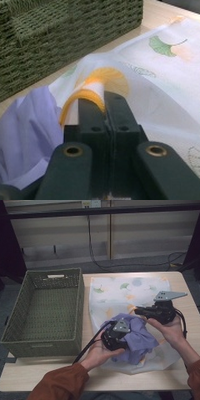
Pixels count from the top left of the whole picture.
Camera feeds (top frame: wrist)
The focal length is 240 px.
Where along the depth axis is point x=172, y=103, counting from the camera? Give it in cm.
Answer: 28.8 centimetres.
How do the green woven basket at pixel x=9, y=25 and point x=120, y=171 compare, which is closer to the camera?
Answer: Point x=120, y=171.
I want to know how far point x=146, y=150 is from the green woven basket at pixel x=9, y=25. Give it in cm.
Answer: 25.4 centimetres.
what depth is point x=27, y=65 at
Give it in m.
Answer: 0.314 metres.
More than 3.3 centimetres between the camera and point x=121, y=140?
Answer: Yes.
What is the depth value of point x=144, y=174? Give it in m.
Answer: 0.065 metres.
